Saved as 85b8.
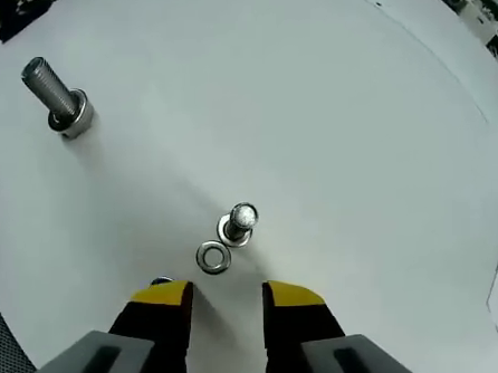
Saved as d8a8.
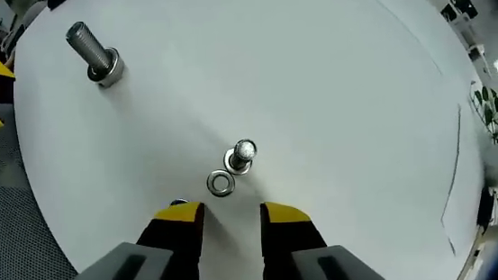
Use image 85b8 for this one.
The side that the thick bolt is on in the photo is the left.
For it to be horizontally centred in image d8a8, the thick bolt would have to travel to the right.
